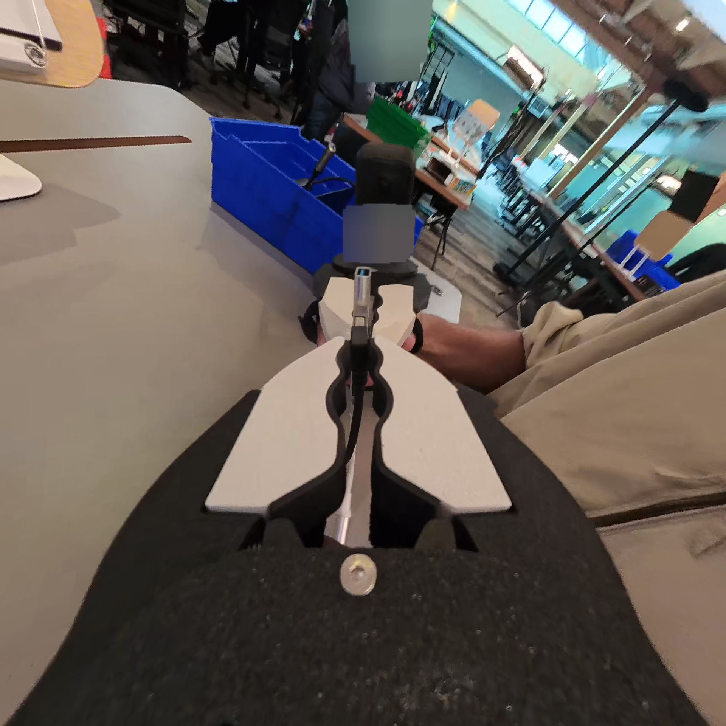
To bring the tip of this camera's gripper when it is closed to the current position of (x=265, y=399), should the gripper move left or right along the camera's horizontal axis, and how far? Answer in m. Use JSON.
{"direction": "left", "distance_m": 0.028}

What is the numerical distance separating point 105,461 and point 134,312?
0.470 ft

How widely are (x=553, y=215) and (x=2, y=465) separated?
492.9 cm

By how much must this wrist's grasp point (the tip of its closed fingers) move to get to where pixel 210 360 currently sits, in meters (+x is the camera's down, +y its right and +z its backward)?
(0.007, -0.145, -0.148)

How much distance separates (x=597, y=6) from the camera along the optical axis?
4045mm

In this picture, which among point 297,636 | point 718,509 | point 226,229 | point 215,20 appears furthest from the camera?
point 215,20

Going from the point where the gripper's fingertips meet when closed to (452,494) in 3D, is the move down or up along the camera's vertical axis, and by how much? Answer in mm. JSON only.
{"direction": "down", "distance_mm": 38}

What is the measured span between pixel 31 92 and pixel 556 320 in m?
0.754

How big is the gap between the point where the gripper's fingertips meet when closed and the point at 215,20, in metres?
4.346

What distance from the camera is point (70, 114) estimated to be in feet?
1.373

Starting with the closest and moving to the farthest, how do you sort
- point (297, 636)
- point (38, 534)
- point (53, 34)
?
point (297, 636)
point (38, 534)
point (53, 34)

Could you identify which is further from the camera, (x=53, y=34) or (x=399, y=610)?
(x=53, y=34)

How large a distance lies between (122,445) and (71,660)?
216 mm

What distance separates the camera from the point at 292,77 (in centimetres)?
347.7

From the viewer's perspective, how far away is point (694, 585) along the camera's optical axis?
18.4cm

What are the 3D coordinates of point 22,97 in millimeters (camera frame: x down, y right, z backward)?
(-342, -438, -392)

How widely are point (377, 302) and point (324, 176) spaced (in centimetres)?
45.6

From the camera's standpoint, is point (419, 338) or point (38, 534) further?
point (419, 338)

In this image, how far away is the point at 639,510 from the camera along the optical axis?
22.2 centimetres

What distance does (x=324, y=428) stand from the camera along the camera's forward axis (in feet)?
0.266

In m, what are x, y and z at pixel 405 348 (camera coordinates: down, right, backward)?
(-0.014, 0.039, -0.276)

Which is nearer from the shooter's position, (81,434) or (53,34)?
(81,434)

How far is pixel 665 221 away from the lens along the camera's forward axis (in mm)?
1848

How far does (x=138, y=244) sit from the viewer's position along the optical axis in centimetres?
33.6

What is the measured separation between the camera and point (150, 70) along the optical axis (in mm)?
2304

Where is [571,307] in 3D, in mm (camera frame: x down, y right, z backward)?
(-486, 1819, -2656)

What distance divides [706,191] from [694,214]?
0.118 meters
